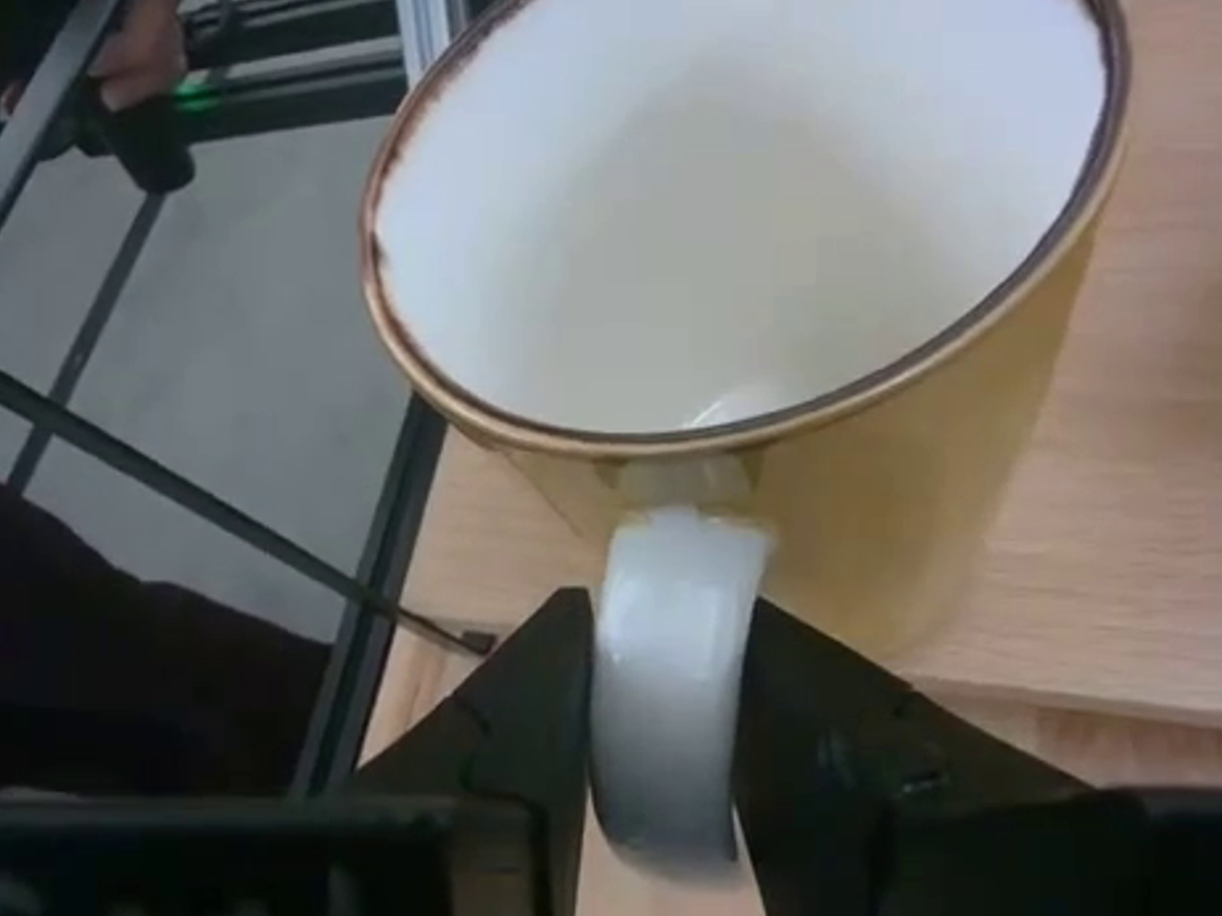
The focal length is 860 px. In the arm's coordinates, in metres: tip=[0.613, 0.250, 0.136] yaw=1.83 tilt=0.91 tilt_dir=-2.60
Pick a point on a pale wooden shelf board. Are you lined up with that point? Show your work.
Pale wooden shelf board: pixel (1196, 521)
Spot straight below the gripper: (751, 744)
Error right in the picture ≈ 0.093 m
Error up in the picture ≈ 0.036 m
Picture right, in the arm's axes = (cos(yaw), sin(yaw)) = (cos(1.83), sin(1.83)) = (-0.256, 0.967)
Picture up, in the arm's axes = (-sin(yaw), cos(yaw)) = (-0.967, -0.256)
Move = error right · picture right + error up · picture up = 0.093 · (-0.256, 0.967) + 0.036 · (-0.967, -0.256) = (-0.059, 0.081) m
New position = tip + move = (0.613, 0.250) + (-0.059, 0.081) = (0.554, 0.331) m
Length of the move = √((-0.059)² + 0.081²) = 0.100 m
Lined up (within 0.02 m)? 0.100 ≥ 0.02, so no
